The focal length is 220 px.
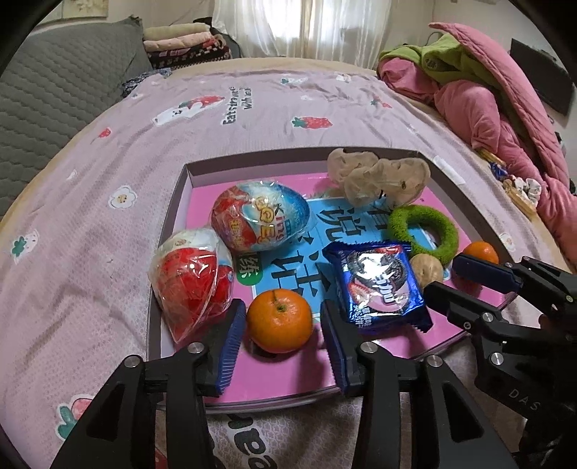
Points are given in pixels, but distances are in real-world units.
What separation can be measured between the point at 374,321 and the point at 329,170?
0.487 feet

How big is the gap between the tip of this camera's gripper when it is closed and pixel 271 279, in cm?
3.3

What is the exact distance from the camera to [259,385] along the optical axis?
113 mm

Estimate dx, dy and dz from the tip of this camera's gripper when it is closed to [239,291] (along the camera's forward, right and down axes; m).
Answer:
(0.023, -0.032, -0.003)

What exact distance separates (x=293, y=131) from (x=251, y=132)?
6.6 centimetres

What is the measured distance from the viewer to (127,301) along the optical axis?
5.58 inches

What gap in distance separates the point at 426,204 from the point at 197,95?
1.831 ft

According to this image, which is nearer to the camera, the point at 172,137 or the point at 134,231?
the point at 134,231

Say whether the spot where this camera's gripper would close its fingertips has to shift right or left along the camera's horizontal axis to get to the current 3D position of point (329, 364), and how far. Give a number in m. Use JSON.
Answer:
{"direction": "right", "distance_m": 0.027}

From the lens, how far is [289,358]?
0.12 metres

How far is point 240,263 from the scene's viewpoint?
169mm

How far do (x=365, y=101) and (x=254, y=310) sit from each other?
0.57m

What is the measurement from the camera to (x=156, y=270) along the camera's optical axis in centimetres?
10.9

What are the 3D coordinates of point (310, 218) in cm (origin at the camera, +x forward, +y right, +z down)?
(19.9, 2.3, -2.6)

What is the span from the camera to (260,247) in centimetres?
15.2

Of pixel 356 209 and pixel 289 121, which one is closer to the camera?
pixel 356 209

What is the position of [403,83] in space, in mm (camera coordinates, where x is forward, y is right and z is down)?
(611, 469, -649)

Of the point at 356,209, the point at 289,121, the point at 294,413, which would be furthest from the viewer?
the point at 289,121

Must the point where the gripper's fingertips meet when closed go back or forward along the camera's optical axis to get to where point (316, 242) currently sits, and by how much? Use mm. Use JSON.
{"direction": "forward", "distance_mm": 50}

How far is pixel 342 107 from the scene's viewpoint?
41.5 cm

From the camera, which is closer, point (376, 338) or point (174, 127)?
point (376, 338)

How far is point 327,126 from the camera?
0.34m

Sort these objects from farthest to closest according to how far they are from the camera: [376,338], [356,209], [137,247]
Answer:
[356,209], [137,247], [376,338]

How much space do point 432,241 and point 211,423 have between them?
23.6 centimetres

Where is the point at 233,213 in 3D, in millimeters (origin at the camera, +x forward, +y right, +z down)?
(141, -34, -22)

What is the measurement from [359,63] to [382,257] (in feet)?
10.06

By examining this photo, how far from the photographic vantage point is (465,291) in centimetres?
14.6
